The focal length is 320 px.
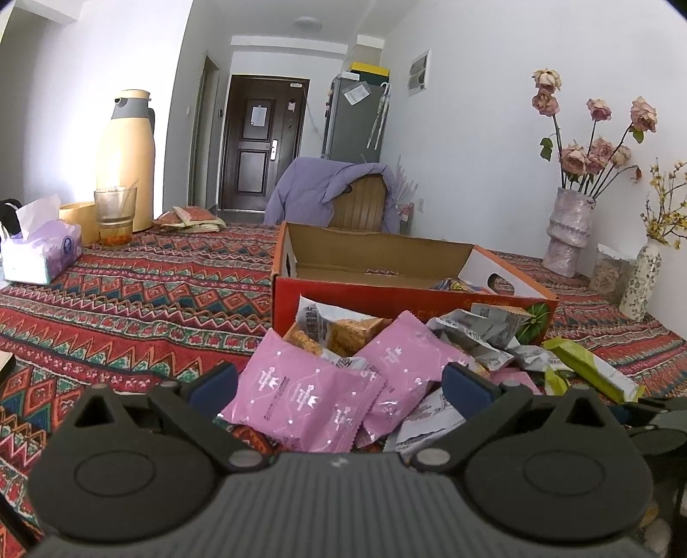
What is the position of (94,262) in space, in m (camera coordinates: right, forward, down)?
(-0.398, 0.405, -0.038)

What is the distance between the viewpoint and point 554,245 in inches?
30.20

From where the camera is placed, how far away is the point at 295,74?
3.983m

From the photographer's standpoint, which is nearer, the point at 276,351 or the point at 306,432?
the point at 306,432

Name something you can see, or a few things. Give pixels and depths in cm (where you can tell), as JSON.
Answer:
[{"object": "yellow thermos", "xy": [127, 159], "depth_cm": 51.1}, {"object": "purple garment", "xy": [309, 187], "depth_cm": 127.6}, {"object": "open red cardboard box", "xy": [387, 301], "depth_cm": 28.5}, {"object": "tissue box", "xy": [41, 253]}, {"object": "glass", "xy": [114, 215]}]

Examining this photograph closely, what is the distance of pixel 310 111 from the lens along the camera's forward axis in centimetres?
426.9

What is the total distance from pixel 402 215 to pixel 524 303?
1993 millimetres

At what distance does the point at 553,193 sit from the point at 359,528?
1234mm

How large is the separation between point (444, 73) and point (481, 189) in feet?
3.157

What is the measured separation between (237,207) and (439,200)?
3570 millimetres

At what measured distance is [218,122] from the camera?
3.846m

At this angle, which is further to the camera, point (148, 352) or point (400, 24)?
point (400, 24)

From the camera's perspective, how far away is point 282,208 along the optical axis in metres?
1.298

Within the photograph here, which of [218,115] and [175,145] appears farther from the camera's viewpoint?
[218,115]

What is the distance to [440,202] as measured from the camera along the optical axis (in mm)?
1807

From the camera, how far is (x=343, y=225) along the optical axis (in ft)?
4.383

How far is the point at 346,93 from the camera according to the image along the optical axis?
2.757 metres

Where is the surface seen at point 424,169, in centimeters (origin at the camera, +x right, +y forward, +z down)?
(57.2, 204.5, -80.2)
